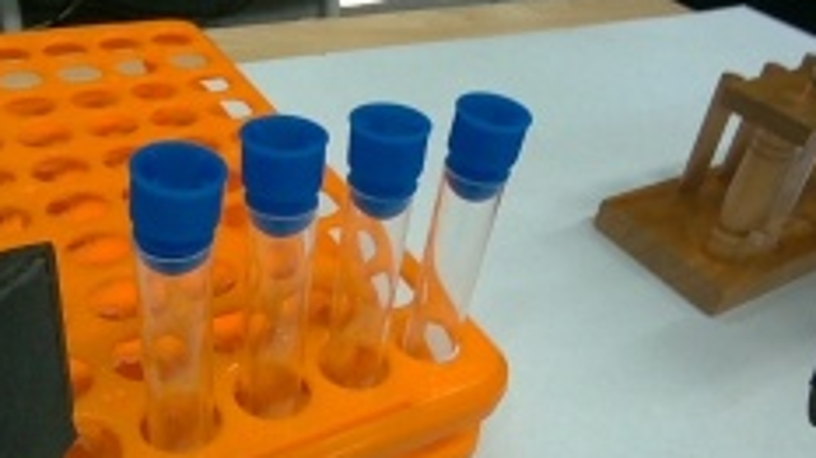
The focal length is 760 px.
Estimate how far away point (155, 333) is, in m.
0.143
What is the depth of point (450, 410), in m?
0.189
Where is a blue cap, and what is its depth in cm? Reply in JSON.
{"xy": [390, 127], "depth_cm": 15.2}
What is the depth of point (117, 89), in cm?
29.2
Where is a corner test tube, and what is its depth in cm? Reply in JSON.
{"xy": [495, 120], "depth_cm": 15.9}
